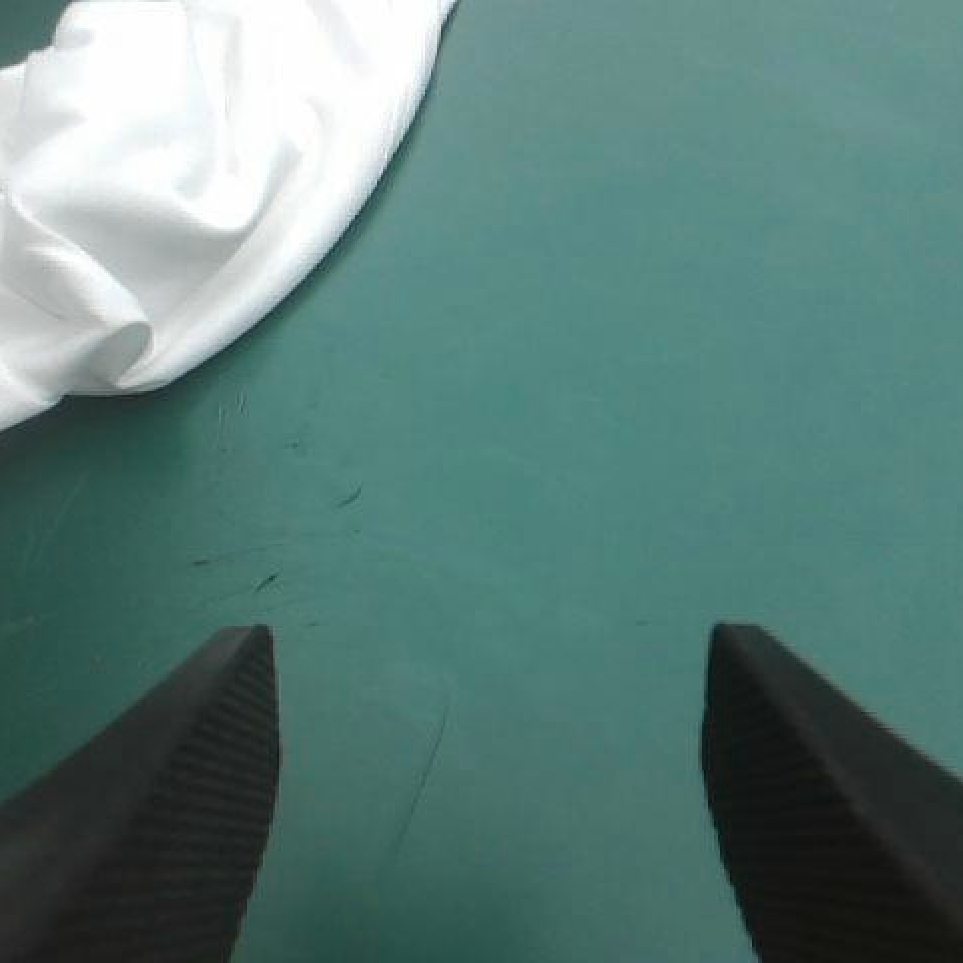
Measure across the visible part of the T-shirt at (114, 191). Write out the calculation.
Real size ~ 9.8 cm
Edge pixels: (51, 42), (191, 370)
Size in pixels = sqrt((191 - 51)**2 + (370 - 42)**2) = 357 px
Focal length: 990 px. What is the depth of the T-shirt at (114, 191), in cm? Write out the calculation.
Distance from the camera = focal length * real size / size in pixels = 990 * 9.8 / 357 = 27.2 cm
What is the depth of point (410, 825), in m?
0.245
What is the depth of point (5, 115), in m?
0.322
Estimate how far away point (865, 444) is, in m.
0.308
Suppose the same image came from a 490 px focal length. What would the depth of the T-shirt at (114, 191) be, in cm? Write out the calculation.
Distance from the camera = focal length * real size / size in pixels = 490 * 9.8 / 357 = 13.5 cm
